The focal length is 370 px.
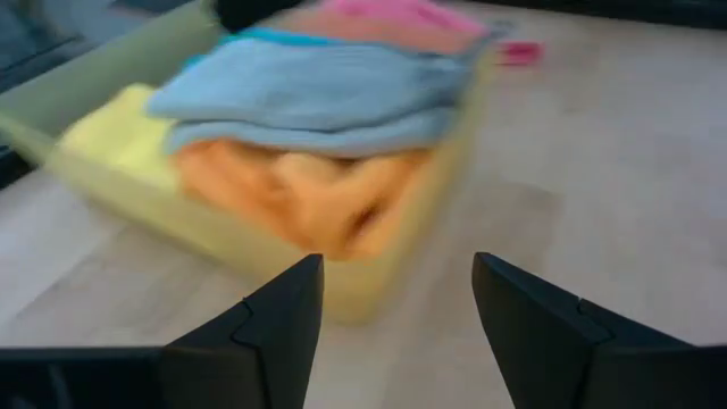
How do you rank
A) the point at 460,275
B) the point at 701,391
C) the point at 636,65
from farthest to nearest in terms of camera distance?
the point at 636,65 > the point at 460,275 > the point at 701,391

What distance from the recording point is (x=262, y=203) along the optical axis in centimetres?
17.3

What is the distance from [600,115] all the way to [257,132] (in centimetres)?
25.8

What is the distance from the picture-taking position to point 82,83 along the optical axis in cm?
26.6

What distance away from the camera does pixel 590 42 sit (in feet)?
1.20

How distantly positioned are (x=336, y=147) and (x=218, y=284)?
10.2 centimetres

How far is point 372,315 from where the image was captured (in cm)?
18.2

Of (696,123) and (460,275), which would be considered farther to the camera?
(696,123)

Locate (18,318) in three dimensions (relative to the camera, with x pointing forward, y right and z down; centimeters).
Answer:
(19.5, -18.6, 5.9)

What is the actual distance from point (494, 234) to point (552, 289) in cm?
13.6

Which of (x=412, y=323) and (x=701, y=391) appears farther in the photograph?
(x=412, y=323)

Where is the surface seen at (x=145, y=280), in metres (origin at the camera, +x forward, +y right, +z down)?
(0.207, -0.125, 0.041)

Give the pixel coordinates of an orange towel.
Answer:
(307,194)

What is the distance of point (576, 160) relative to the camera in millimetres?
249

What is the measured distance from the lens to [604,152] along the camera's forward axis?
0.829 ft

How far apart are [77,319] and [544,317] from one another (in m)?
0.23

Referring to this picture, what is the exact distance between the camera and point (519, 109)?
0.29 m

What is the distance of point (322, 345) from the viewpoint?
0.17 meters

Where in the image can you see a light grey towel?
[307, 97]
